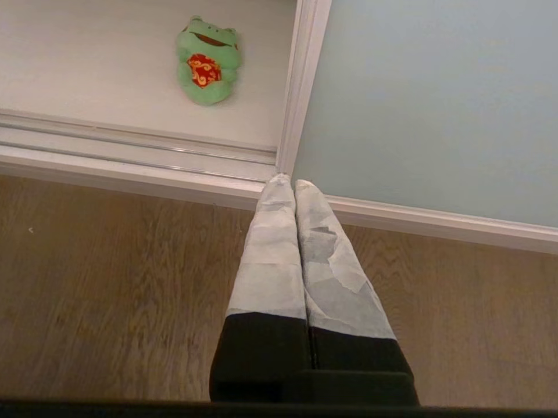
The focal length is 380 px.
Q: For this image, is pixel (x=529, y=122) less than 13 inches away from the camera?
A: no
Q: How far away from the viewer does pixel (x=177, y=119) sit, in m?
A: 0.727
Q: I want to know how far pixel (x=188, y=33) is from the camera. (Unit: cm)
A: 71.0
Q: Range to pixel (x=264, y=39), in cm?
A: 82.8
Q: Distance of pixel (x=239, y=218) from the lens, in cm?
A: 74.2
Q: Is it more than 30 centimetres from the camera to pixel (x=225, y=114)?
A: yes
